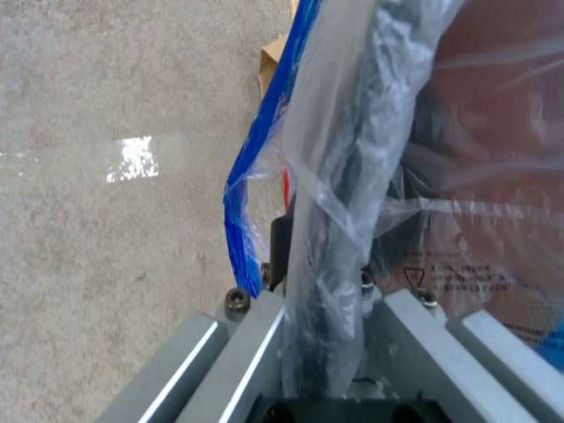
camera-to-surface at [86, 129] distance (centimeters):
39.6
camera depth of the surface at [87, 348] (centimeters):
39.9
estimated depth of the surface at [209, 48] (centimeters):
43.0
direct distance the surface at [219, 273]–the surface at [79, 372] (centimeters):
21.5
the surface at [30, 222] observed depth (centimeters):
38.3
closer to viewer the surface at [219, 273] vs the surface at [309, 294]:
surface at [309, 294]
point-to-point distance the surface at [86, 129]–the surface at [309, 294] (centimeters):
43.3
